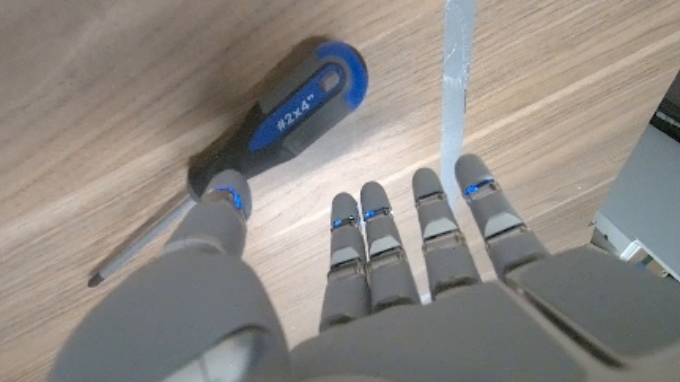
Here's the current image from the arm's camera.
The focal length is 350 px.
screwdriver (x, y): (288, 110)
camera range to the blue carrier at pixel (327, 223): not in frame
